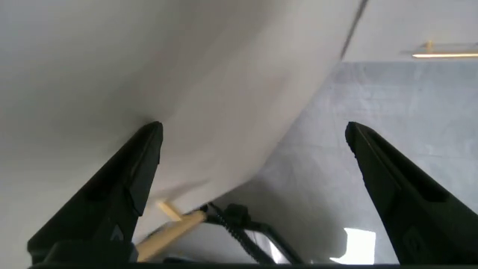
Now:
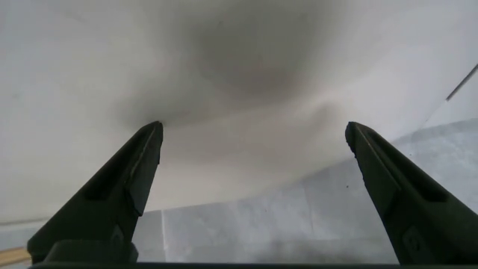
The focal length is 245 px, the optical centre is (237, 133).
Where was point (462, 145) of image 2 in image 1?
[364, 87]
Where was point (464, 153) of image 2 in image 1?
[363, 93]
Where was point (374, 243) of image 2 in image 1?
[282, 145]
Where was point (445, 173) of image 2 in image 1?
[346, 104]
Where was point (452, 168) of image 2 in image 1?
[352, 102]
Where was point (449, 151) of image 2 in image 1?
[355, 89]
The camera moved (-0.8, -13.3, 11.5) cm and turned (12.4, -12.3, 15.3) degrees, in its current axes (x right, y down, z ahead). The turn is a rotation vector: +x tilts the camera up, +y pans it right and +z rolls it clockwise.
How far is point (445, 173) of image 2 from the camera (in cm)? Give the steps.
In image 1: (346, 104)
Lens distortion: small
Corrected for the turn = (346, 104) rotated by (-12.4, 12.3, -15.3) degrees = (408, 118)
Disparity in y = 118 - 173 = -55 px
Pixels from centre = 118 - 133 = -15 px
Depth = (focal length · move down - pixels from centre · move ahead) / disparity = (245 · (-13.3) - (-15) · 11.5) / (-55) = (-3258.5 - (-172.5)) / (-55) = -3086 / (-55) = 56.1 cm
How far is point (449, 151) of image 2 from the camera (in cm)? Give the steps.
In image 1: (355, 89)
Lens distortion: small
Corrected for the turn = (355, 89) rotated by (-12.4, 12.3, -15.3) degrees = (412, 100)
Disparity in y = 100 - 151 = -51 px
Pixels from centre = 100 - 133 = -33 px
Depth = (focal length · move down - pixels from centre · move ahead) / disparity = (245 · (-13.3) - (-33) · 11.5) / (-51) = (-3258.5 - (-379.5)) / (-51) = -2879 / (-51) = 56.5 cm
